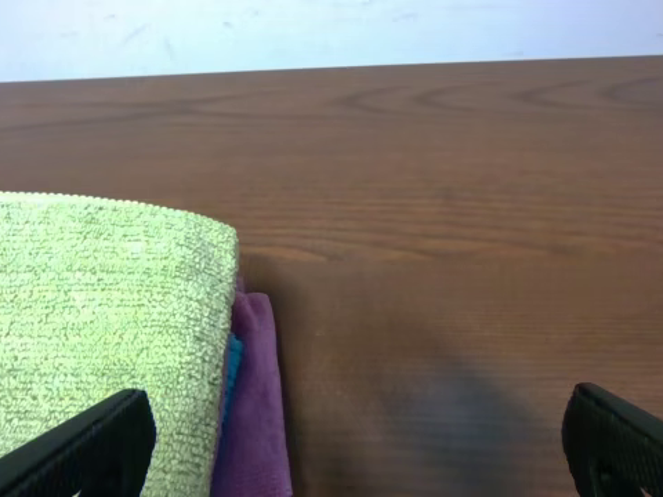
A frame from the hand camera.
Question: Tell me how far into the scene the purple cloth at (250,475) sits, measured from the camera. Give it in m. Format: JSON
Answer: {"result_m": 0.20}

Question: Q: lateral offset of the purple cloth at (250,475) from the end effector's fingertips. Give it in m. Format: JSON Positive means right.
Answer: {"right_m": -0.04}

